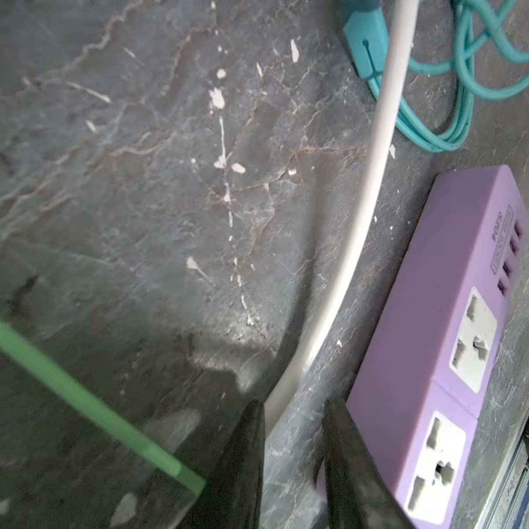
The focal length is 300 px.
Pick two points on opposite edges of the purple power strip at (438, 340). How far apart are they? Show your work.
Actual size ≈ 5.7 cm
Edge pixels: (378, 324), (495, 356)
Size in pixels = sqrt((495 - 378)^2 + (356 - 324)^2) = 121 px
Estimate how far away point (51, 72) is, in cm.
6.9
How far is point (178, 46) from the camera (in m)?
0.085
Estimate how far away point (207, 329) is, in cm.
9.2
